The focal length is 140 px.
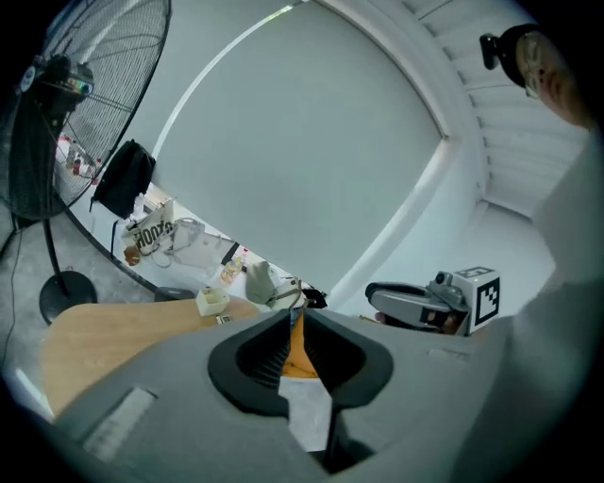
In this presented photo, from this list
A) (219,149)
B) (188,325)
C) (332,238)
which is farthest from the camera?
(332,238)

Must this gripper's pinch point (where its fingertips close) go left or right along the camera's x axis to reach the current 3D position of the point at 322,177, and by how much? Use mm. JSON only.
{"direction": "right", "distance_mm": 138}

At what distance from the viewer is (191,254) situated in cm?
74.5

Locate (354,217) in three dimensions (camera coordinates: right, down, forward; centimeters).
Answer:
(41.0, -16.2, 102.7)

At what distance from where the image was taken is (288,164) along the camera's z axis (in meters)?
0.823

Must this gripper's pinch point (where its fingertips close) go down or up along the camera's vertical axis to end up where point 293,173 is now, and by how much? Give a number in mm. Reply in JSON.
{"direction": "up", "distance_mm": 468}

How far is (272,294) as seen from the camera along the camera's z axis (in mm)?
915

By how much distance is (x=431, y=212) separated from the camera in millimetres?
959

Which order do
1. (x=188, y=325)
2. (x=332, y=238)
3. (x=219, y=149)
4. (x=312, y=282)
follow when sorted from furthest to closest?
(x=312, y=282) > (x=332, y=238) > (x=219, y=149) > (x=188, y=325)

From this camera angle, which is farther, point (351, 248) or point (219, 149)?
point (351, 248)

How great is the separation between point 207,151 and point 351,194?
3.293ft

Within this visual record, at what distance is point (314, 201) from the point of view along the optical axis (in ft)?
3.066

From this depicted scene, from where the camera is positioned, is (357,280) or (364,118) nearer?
(364,118)

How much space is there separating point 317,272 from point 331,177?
0.728 meters

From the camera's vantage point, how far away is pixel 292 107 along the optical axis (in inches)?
27.12

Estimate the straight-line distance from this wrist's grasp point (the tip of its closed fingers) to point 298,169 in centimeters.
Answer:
88.4

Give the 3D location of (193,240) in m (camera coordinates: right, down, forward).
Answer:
(-0.633, 0.008, 0.733)

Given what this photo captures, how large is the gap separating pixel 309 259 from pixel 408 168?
114.8 cm

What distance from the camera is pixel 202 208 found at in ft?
2.694

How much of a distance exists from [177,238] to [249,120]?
2.688 feet

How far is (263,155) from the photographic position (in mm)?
780

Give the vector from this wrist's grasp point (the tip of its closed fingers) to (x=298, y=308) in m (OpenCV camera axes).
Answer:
(-0.019, 0.461, 0.881)

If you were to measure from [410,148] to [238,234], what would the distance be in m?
1.539

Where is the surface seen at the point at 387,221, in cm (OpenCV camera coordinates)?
(74.7, -15.1, 110.0)

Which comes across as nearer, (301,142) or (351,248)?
(301,142)

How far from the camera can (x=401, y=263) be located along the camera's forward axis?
106.0 cm

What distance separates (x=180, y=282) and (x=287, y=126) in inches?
45.75
